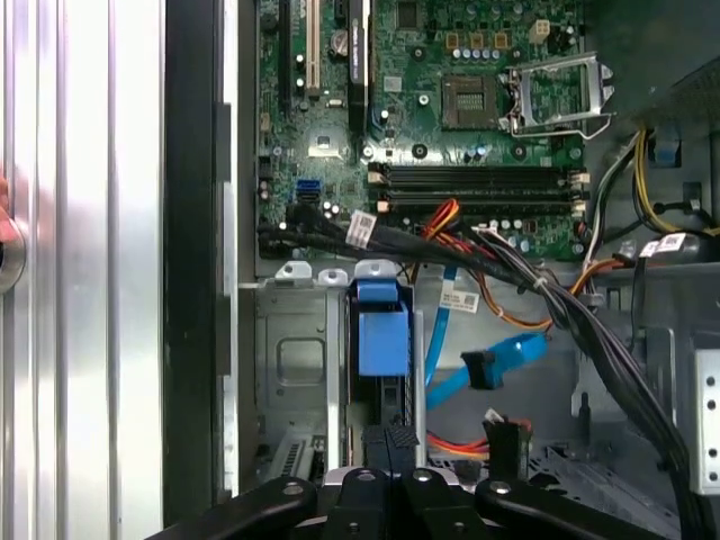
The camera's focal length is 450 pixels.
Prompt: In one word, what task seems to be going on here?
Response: Disassembly

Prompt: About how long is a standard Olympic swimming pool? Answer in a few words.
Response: 50 metres long

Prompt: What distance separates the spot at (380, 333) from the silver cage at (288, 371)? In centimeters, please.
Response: 17.1

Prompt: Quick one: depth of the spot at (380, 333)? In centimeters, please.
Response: 18.8

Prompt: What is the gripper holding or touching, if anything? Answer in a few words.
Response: A black connector or strap

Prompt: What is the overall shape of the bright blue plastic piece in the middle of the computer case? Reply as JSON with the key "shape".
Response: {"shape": "rectangular"}

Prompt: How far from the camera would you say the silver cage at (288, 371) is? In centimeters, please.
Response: 33.9

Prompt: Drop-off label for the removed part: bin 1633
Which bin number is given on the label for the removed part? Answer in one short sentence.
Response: The removed part should go in bin 1633.

